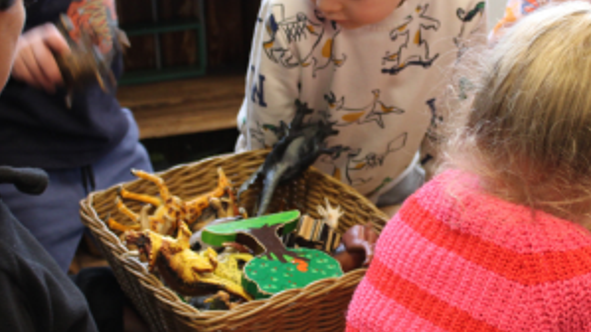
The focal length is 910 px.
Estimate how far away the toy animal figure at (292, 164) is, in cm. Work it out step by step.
Edges: (322, 115), (256, 215)
Real size ≈ 16.5 cm
Size in pixels = √((322 − 256)² + (215 − 115)²) = 120 px
Depth = focal length × real size ÷ size in pixels = 910 × 16.5 ÷ 120 = 125.1 cm
